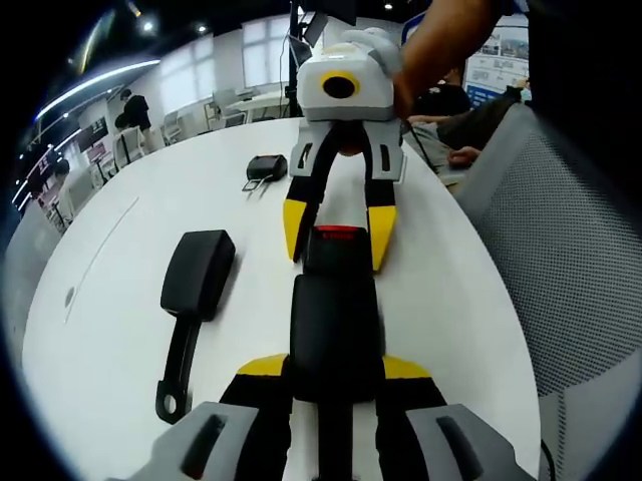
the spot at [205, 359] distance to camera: 114 mm.
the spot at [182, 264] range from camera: 133 mm.
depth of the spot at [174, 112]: 2500 mm.
